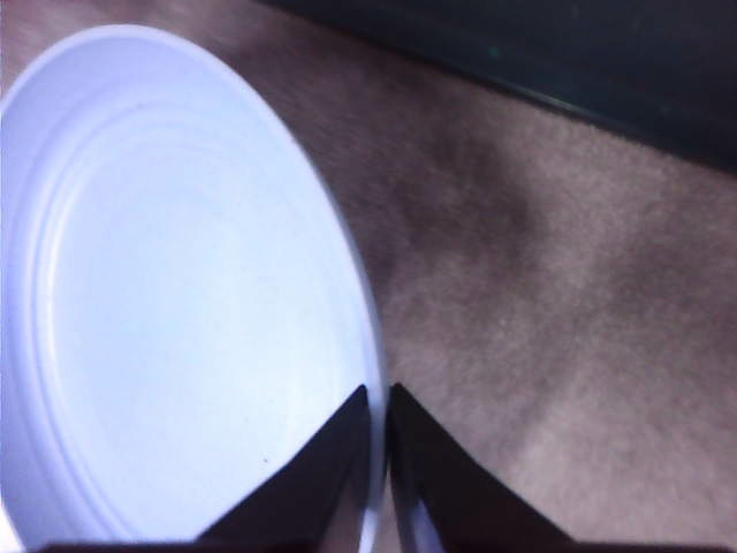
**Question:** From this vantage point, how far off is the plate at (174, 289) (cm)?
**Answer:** 17.2

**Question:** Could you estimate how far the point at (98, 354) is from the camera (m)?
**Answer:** 0.199

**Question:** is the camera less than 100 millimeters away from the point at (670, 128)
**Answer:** no

